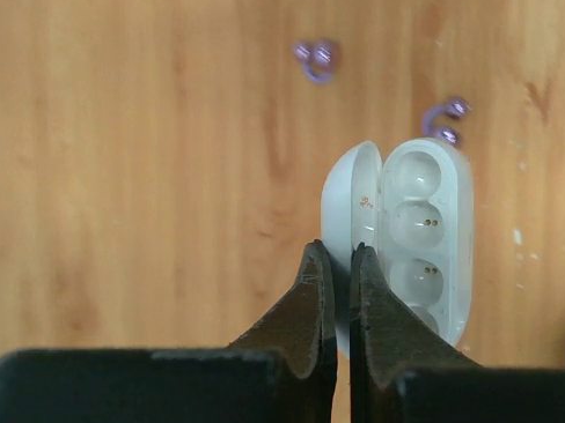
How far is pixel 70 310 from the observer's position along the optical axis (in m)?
0.437

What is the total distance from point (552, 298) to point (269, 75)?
0.216 meters

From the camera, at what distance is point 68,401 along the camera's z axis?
3.5 cm

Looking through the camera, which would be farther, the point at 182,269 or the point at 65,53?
the point at 65,53

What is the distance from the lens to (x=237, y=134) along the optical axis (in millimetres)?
342

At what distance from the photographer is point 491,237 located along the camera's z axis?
26.5 cm

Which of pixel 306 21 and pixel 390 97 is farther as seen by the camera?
pixel 306 21

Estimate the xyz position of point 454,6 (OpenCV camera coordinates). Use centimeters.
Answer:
(9.5, -11.4, 26.4)

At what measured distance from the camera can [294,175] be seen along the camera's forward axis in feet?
1.060

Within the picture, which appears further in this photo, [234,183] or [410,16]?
[234,183]

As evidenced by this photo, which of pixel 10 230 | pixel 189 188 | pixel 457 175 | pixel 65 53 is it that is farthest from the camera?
pixel 10 230

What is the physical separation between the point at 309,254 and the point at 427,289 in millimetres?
39

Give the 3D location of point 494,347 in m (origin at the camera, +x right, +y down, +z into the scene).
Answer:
(0.119, 0.076, 0.269)

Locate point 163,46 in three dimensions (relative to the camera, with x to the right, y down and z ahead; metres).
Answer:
(-0.083, -0.118, 0.367)

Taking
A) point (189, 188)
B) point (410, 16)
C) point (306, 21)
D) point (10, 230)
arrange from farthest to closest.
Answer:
point (10, 230) > point (189, 188) > point (306, 21) > point (410, 16)

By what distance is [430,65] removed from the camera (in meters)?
0.273

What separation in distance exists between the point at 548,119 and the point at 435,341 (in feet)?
0.697

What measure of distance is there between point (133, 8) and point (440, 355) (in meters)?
0.373

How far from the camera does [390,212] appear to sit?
145 mm

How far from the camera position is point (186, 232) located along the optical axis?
37.1cm

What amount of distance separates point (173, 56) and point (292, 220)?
0.148m

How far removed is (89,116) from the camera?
1.339 ft

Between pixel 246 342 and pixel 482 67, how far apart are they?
234mm
